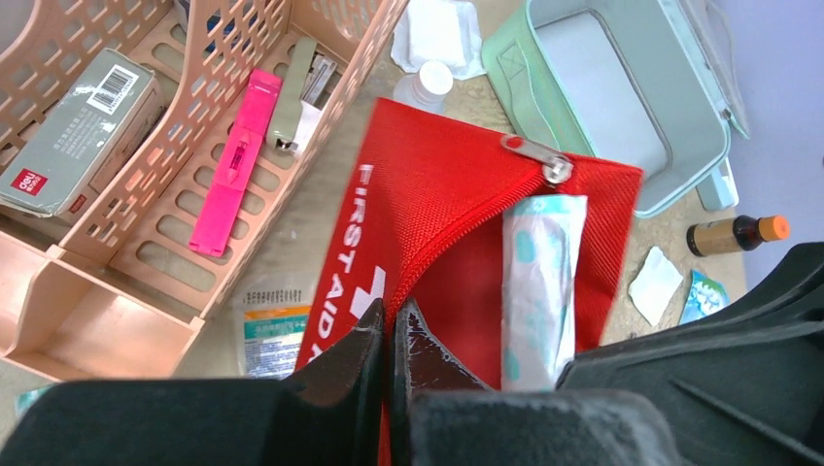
How far should the jaws open to grab the small bottle at pixel [731, 235]? Answer: 4.0 centimeters
What's the distance from my viewpoint to the small bottle at pixel [731, 235]? Answer: 50.2 centimeters
